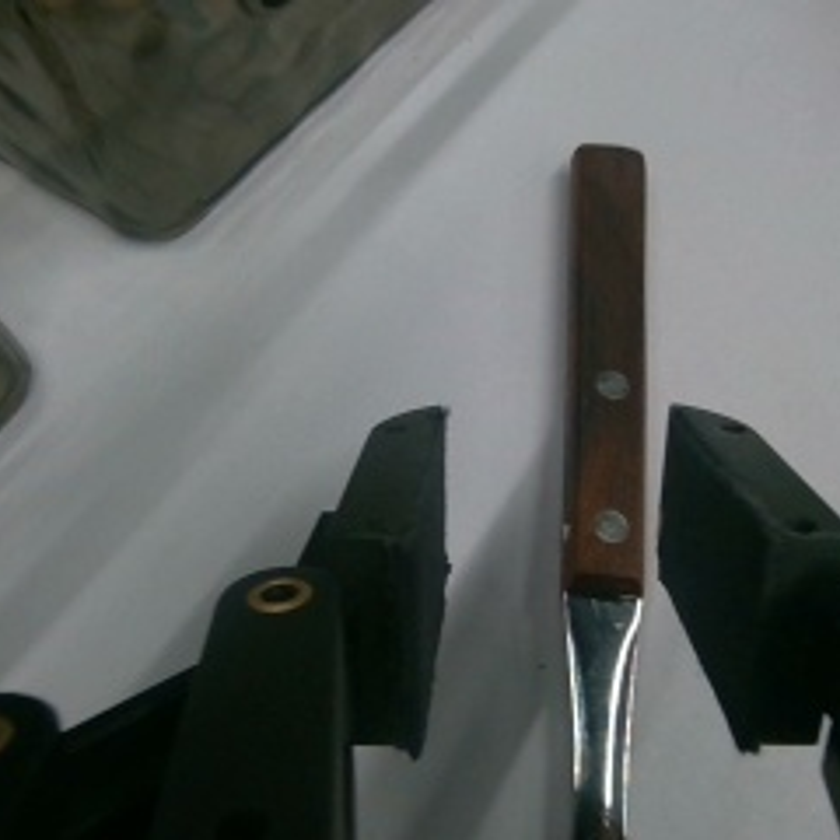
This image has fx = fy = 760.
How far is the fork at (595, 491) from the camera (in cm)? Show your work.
Actual span ~ 1.3 cm
Edge pixels: (564, 491), (641, 492)
Apparent span = sqrt((641 - 564)**2 + (492 - 491)**2) = 77 px
Depth = focal length * actual span / apparent span = 760 * 1.3 / 77 = 12.8 cm
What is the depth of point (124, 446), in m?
0.133
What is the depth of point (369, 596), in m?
0.073
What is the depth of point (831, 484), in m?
0.145
